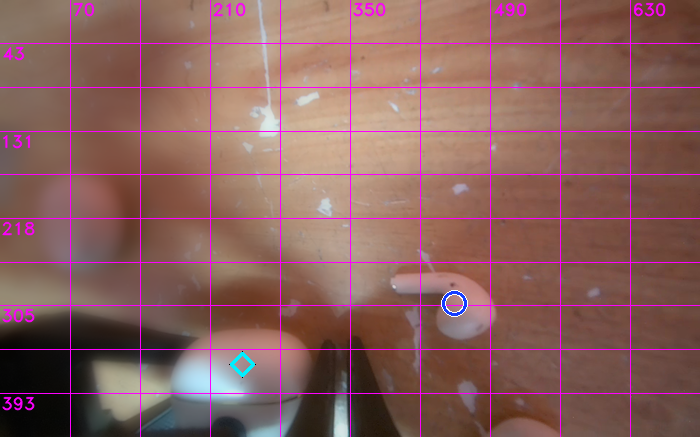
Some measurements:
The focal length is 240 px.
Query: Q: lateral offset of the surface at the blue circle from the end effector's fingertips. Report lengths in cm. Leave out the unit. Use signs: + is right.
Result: +3.5
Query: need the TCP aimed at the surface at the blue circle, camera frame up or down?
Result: up
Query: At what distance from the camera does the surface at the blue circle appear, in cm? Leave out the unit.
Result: 7.7
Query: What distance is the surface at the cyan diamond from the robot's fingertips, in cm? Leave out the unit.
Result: 3.7
